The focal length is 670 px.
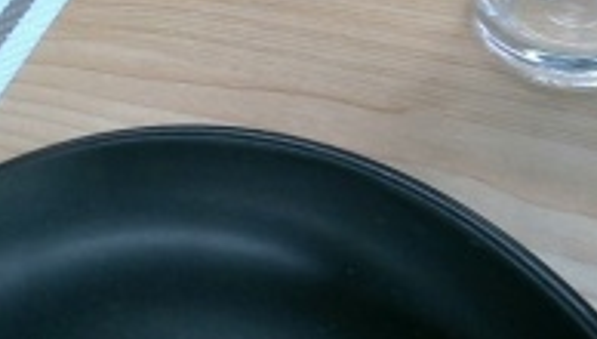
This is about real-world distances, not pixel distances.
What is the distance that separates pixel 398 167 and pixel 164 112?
7.5 cm

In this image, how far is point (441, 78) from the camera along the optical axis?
0.639 ft

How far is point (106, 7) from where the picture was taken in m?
0.238

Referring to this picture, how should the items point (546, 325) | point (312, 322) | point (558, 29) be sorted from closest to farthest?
point (546, 325), point (312, 322), point (558, 29)

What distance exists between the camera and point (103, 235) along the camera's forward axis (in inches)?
6.31

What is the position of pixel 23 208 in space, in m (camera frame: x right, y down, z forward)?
(-0.066, 0.009, 0.157)

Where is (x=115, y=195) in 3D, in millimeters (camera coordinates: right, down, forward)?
(-44, 6, 158)

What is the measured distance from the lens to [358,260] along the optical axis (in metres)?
0.142

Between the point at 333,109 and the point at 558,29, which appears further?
the point at 333,109

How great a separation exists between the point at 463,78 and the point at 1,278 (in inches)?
5.29

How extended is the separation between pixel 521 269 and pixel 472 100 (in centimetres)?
7.7

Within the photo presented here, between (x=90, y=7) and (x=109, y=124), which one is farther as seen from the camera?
(x=90, y=7)

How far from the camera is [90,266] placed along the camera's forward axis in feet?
0.526

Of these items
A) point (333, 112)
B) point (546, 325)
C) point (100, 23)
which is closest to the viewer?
point (546, 325)

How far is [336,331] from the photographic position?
0.145 m

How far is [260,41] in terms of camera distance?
0.706ft

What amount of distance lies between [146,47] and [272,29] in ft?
0.144

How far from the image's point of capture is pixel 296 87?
0.665ft

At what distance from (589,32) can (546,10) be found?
0.012 metres

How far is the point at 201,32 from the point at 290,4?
3.1cm

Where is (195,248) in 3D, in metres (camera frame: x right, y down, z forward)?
(-0.024, 0.018, 0.157)

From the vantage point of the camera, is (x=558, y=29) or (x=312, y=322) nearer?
(x=312, y=322)

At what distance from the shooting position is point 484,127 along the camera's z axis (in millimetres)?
184
